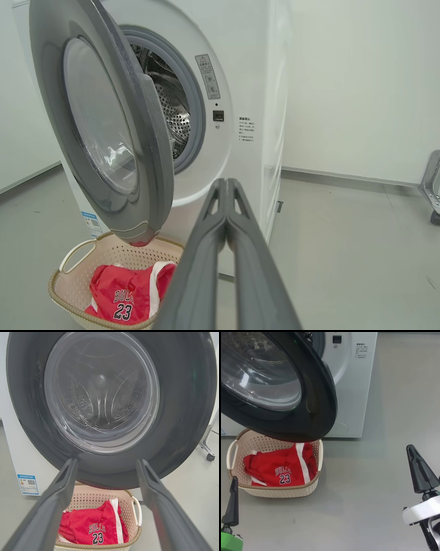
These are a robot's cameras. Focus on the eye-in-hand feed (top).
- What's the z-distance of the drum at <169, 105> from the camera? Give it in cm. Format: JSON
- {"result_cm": 48.4}
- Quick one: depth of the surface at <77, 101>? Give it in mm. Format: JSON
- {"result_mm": 520}
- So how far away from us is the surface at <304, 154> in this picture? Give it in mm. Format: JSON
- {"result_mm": 982}
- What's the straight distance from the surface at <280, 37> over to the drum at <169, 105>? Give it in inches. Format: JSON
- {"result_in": 10.1}
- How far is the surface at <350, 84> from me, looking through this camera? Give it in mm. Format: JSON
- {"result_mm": 826}
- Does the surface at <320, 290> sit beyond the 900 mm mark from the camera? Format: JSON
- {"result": false}
